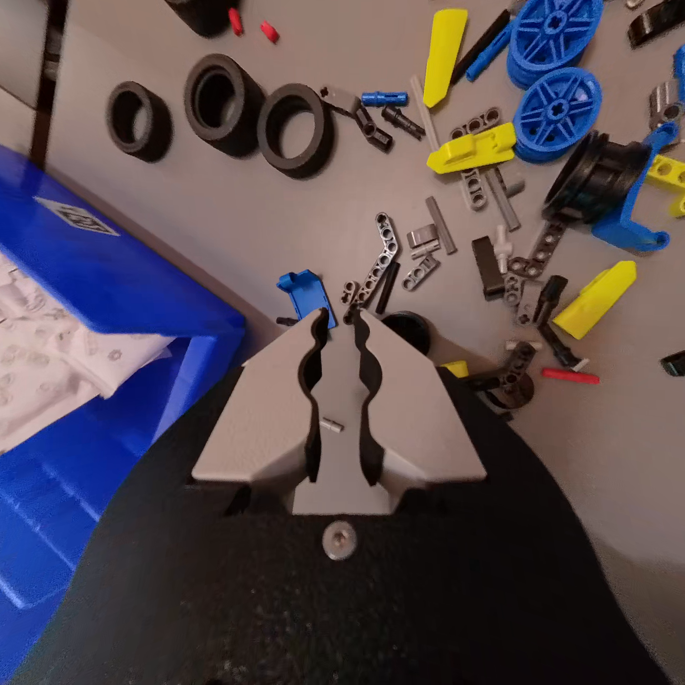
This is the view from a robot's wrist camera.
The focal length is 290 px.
- I need to know which is nearer the camera, the white paper bag at x=55, y=352 or the blue bin at x=92, y=282.
A. the white paper bag
B. the blue bin
- B.
- Which object, the dark bent beam at x=383, y=255 or the tiny grey pin at x=331, y=424, has more distance to the camera?
A. the tiny grey pin
B. the dark bent beam
- A.
- Could you tell me how far apart the white paper bag at x=55, y=352 and the small blue panel at x=307, y=296 really are?
A. 34.1 centimetres
B. 16.4 centimetres
- B.
- Which one is closer to the lens, point x=163, y=513 or the small blue panel at x=307, y=296, in this image?
A. point x=163, y=513
B. the small blue panel at x=307, y=296
- A.
- For this photo, is point x=191, y=153 or point x=285, y=523 closer to the camera?
A. point x=191, y=153
B. point x=285, y=523
- B.
